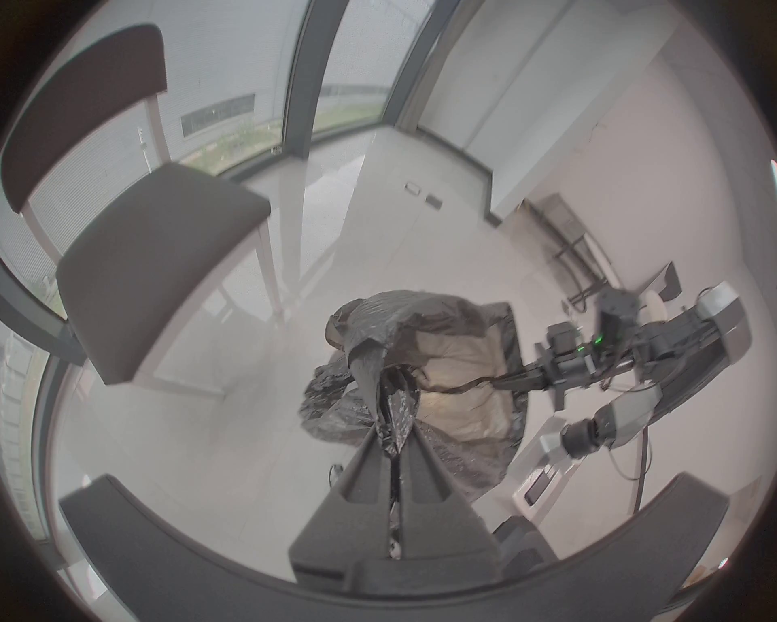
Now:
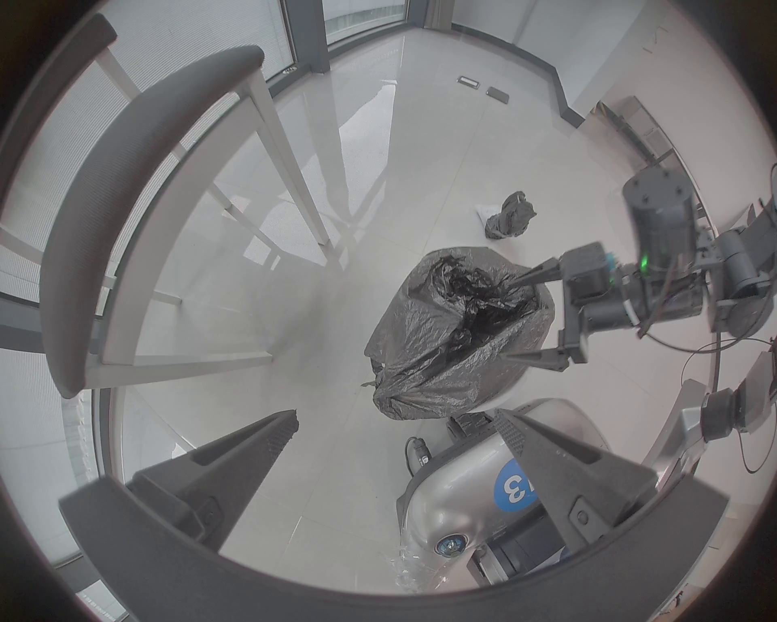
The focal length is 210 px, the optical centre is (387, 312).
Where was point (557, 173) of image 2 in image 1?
[465, 263]
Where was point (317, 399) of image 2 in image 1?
[257, 432]
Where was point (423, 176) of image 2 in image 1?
[356, 265]
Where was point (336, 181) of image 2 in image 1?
[291, 260]
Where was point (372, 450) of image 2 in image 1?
[301, 477]
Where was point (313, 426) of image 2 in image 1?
[254, 454]
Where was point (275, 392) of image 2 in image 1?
[222, 423]
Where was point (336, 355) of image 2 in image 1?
[276, 397]
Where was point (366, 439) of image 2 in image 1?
[297, 467]
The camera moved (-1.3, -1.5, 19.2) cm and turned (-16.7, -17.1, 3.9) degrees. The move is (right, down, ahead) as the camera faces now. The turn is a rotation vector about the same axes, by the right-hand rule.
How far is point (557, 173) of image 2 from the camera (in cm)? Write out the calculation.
Match in image 1: (465, 263)
Lens distortion: too large to triangulate
Depth by eye ~ 62.6 cm
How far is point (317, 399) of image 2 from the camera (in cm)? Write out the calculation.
Match in image 1: (257, 432)
Lens distortion: too large to triangulate
Depth by eye ~ 46.3 cm
